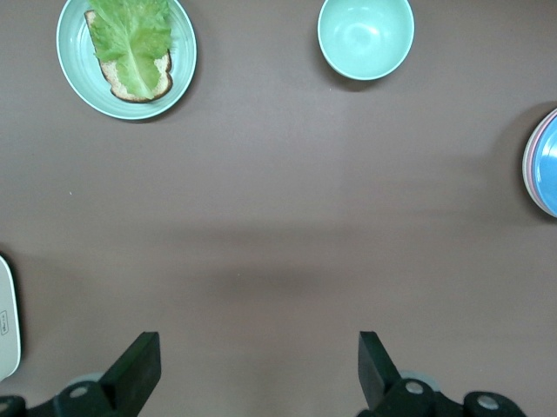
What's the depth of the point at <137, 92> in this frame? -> Around 18.4 in.
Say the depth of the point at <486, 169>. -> The camera is 21.7 in from the point at <486, 169>.
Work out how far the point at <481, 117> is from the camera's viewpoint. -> Its depth is about 21.2 in.
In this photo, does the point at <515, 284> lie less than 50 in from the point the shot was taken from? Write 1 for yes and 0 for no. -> 1
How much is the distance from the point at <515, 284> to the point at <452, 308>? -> Around 4.7 in, point to point.
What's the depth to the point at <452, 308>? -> It's about 23.2 in away.
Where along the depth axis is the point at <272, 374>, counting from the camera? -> That's 23.6 in.
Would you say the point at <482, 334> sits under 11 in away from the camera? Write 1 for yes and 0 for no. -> 0
